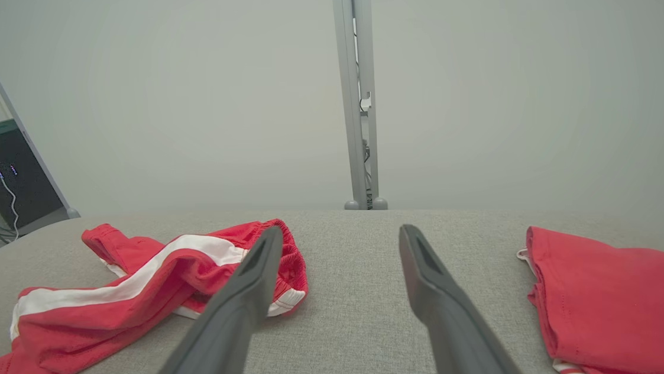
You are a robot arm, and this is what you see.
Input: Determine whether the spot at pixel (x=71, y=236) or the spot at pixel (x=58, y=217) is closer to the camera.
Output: spot at pixel (x=71, y=236)
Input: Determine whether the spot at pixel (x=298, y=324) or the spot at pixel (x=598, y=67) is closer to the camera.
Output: spot at pixel (x=298, y=324)
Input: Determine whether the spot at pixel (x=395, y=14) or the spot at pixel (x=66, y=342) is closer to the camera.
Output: spot at pixel (x=66, y=342)
